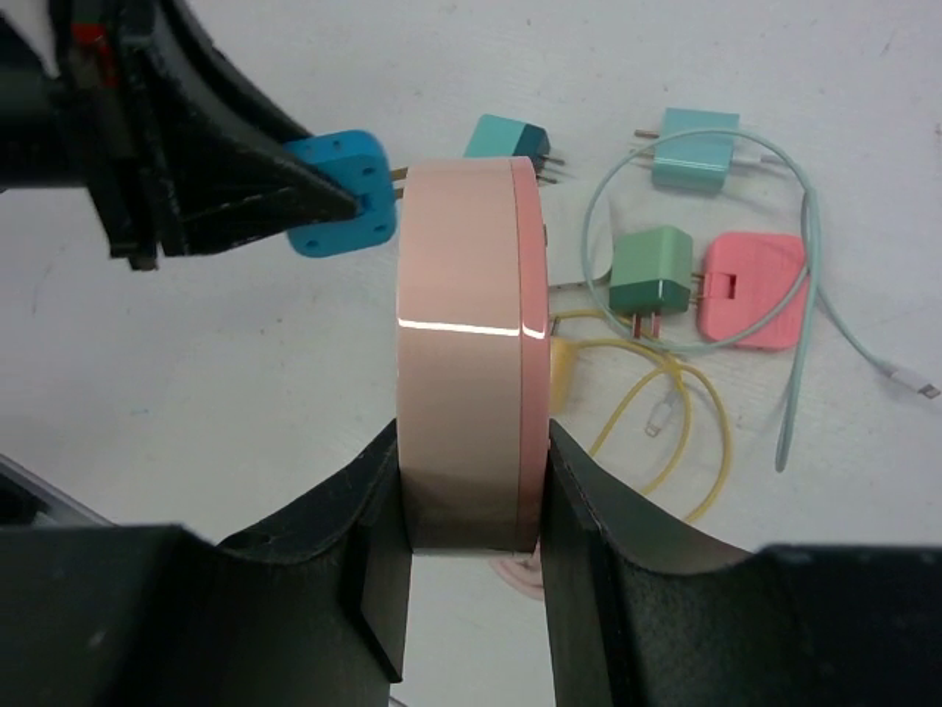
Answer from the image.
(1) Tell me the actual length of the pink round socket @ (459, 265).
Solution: 3.2 inches
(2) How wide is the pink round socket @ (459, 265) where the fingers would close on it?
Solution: 1.1 inches
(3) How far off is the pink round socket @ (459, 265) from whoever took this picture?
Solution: 4.1 inches
